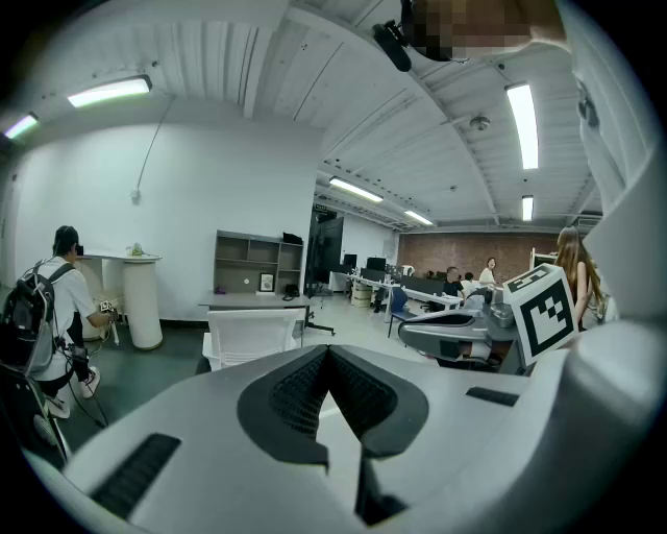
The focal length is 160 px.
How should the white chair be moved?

Hold it by its backrest and roll or lift it gently, keeping clear of the desk.

how much further back is the spot at pixel 412,293 compared to the desk at 251,302

1.18 m.

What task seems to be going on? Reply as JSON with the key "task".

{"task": "a person wearing a backpack is crouching or sitting and working with a handheld device near a white table"}

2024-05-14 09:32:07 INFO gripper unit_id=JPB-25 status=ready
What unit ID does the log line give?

The unit ID is JPB-25.

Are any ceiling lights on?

Yes, several ceiling lights are on.

